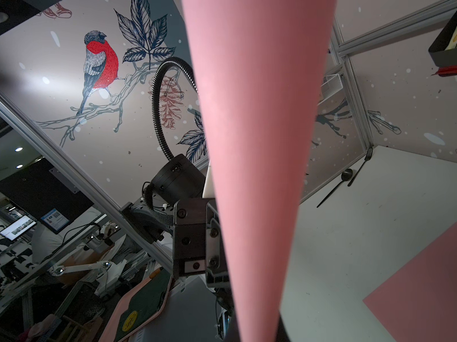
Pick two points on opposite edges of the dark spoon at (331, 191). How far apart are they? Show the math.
Real size: about 19.8 cm
Edges: (318, 207), (351, 169)
Apparent size = sqrt((351 - 318)^2 + (207 - 169)^2) = 50 px
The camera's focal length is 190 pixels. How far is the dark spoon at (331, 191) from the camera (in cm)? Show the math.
Distance = focal length * real size / apparent size = 190 * 19.8 / 50 = 75.2 cm
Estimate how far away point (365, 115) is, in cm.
85.6
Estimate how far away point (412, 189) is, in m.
0.602
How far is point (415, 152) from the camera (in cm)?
73.5
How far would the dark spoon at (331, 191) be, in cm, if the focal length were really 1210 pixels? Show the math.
Distance = focal length * real size / apparent size = 1210 * 19.8 / 50 = 479.2 cm
